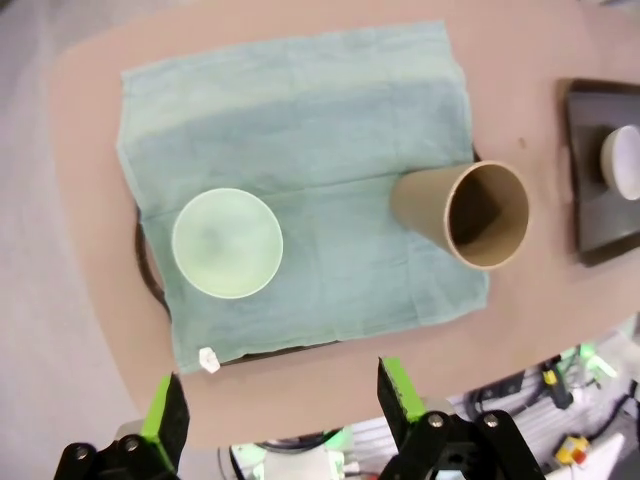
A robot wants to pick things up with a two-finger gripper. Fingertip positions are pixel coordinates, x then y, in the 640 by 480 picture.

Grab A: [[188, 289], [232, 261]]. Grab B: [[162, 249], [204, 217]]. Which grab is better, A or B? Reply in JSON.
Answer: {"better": "A", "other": "off_balance"}

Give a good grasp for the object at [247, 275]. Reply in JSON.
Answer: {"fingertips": [[179, 280], [217, 253]]}

